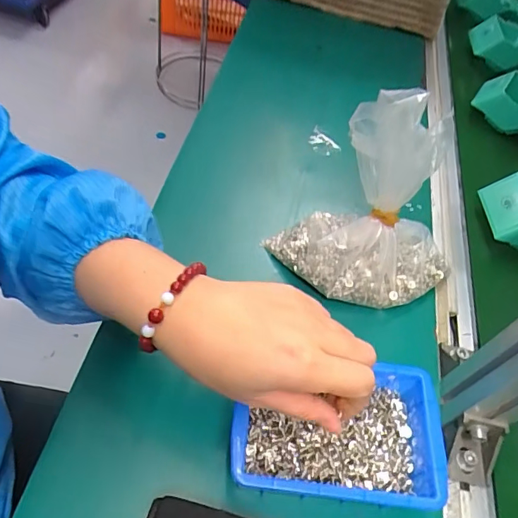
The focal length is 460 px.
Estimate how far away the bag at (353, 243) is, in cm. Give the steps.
Opposite edges: (382, 89), (382, 309)
Real size ≈ 19.9 cm
Apparent size = 309 - 89 = 220 px
Distance = focal length * real size / apparent size = 460 * 19.9 / 220 = 41.6 cm
